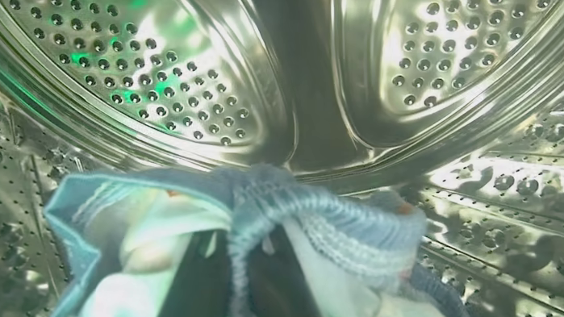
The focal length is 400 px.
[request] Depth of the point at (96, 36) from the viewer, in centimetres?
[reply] I'd say 29.4cm.
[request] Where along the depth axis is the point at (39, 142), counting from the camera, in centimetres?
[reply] It's roughly 28.8cm from the lens.
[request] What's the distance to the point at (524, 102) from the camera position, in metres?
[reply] Maybe 0.316m.
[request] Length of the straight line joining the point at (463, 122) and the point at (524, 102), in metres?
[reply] It's about 0.045m.
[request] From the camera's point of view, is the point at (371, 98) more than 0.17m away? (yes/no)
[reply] Yes
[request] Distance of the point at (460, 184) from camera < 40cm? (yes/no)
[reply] Yes
